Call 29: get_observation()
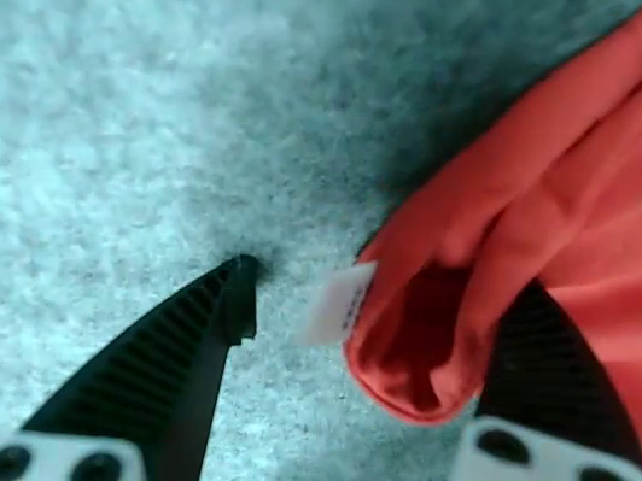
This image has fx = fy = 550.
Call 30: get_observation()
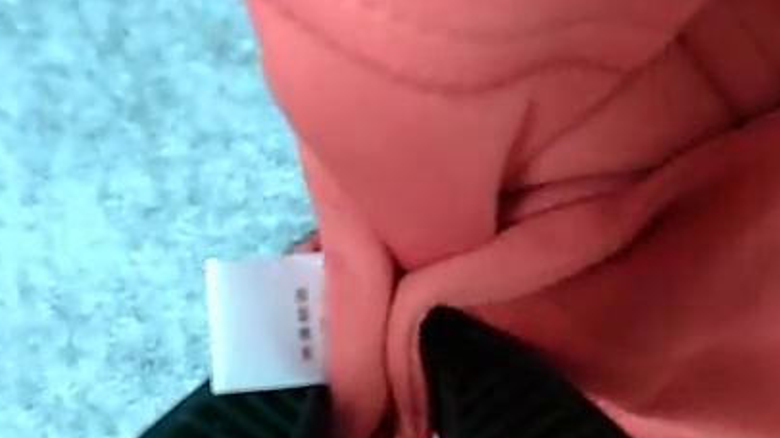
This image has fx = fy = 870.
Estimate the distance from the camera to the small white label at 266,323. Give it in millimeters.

110 mm

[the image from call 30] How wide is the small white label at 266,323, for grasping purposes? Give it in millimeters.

14 mm

